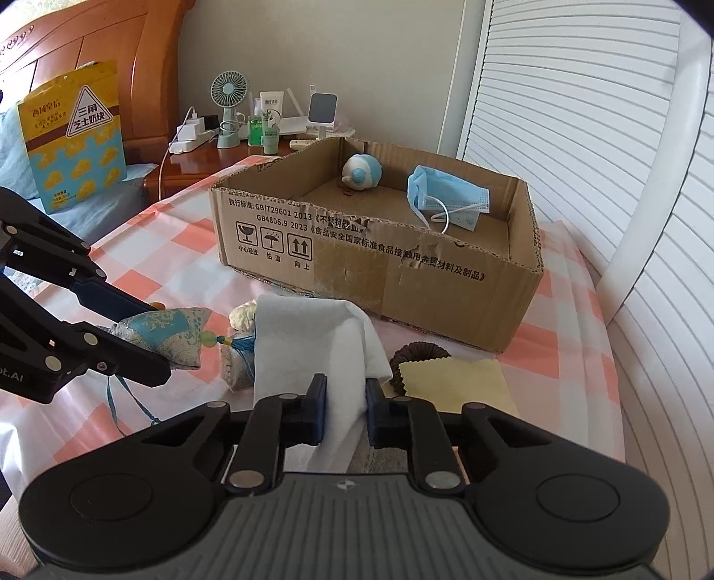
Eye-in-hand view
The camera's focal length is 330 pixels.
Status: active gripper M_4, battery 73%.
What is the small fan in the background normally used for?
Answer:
It is normally used to blow air and keep someone cool.
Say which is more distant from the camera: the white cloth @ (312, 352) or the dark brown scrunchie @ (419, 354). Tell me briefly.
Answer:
The dark brown scrunchie sits farther back.
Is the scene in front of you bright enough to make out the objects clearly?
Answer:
Yes, it is well lit.
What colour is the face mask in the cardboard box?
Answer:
The face mask is light blue with white ear loops.
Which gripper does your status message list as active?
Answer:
M_4
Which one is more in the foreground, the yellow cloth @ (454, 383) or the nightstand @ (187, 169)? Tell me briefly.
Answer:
That's the yellow cloth.
